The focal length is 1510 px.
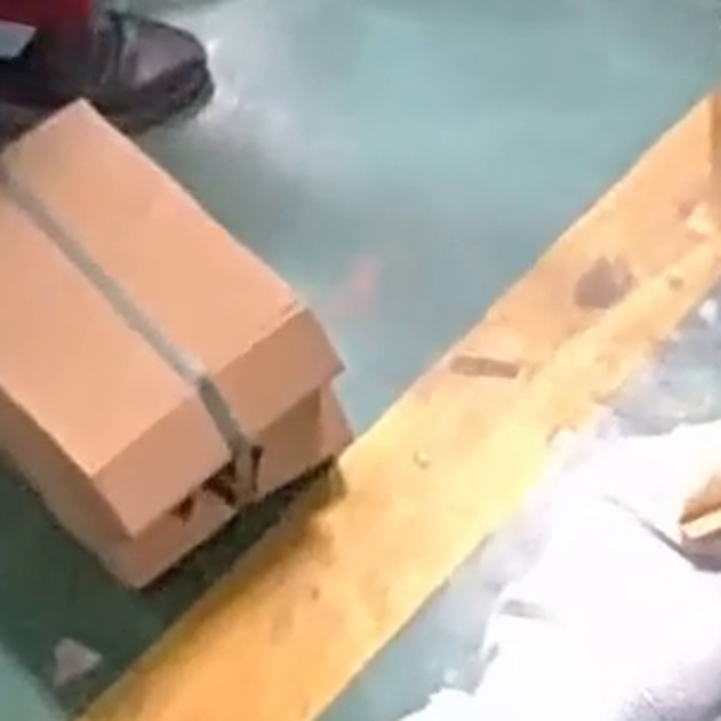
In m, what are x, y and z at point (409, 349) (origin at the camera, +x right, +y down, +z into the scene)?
(0.033, -0.007, 1.021)

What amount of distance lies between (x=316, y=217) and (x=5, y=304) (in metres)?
0.32

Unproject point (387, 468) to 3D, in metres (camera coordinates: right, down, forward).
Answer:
(0.017, 0.068, 0.943)

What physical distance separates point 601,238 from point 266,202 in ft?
0.81

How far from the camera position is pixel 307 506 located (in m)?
0.93

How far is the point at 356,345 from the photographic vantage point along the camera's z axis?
1.03 metres

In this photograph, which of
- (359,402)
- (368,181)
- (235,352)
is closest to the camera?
(235,352)

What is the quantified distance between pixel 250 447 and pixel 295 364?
55 mm

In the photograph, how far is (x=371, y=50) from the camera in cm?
117.7

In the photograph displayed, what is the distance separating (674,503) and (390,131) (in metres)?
0.80

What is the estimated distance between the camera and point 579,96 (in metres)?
1.14

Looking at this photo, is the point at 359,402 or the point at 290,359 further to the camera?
the point at 359,402

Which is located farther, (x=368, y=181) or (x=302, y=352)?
(x=368, y=181)

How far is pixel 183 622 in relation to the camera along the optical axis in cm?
89.2

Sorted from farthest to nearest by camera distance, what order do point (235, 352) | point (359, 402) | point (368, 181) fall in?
point (368, 181)
point (359, 402)
point (235, 352)

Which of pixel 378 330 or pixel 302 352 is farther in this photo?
pixel 378 330

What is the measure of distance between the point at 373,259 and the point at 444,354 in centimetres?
11.7

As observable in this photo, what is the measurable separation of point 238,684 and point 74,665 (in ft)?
0.31

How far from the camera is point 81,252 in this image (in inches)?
35.03

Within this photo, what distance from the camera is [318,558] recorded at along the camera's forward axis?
90.4 cm

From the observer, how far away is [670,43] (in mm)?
1139

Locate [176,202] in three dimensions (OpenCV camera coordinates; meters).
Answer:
(-0.111, -0.095, 0.913)

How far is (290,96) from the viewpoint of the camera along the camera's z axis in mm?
1171
